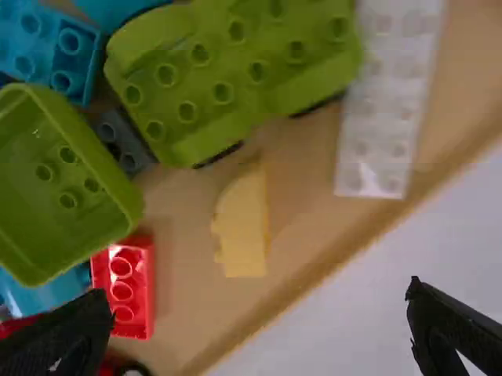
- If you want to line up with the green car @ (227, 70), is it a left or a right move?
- left
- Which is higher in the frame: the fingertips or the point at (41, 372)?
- the fingertips
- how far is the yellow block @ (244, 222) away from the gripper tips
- 46 mm
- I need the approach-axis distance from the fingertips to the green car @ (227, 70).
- 61 mm
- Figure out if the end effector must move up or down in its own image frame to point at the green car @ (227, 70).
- up
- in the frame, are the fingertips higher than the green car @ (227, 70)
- no
